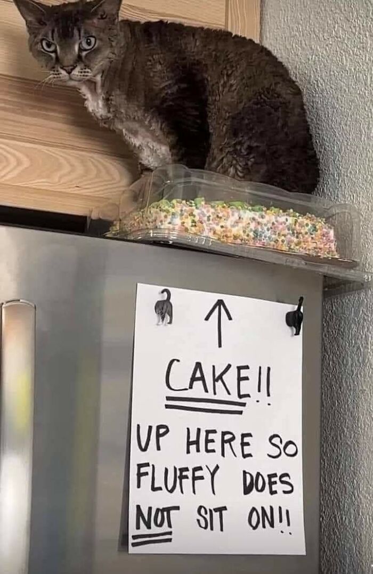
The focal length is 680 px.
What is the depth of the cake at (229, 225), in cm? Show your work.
Opposite edges: (127, 216), (336, 241)
True size ≈ 27.3 cm
Size in pixels = √((336 - 127)² + (241 - 216)²) = 210 px
Distance = focal length × true size / size in pixels = 680 × 27.3 / 210 = 88.4 cm
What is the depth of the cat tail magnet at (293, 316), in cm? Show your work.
Opposite edges: (300, 297), (299, 335)
True size ≈ 4.9 cm
Size in pixels = √((300 - 299)² + (335 - 297)²) = 38 px
Distance = focal length × true size / size in pixels = 680 × 4.9 / 38 = 87.7 cm
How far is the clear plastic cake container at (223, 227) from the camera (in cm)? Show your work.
Opposite edges: (125, 197), (358, 233)
True size ≈ 31.0 cm
Size in pixels = √((358 - 125)² + (233 - 197)²) = 236 px
Distance = focal length × true size / size in pixels = 680 × 31.0 / 236 = 89.3 cm
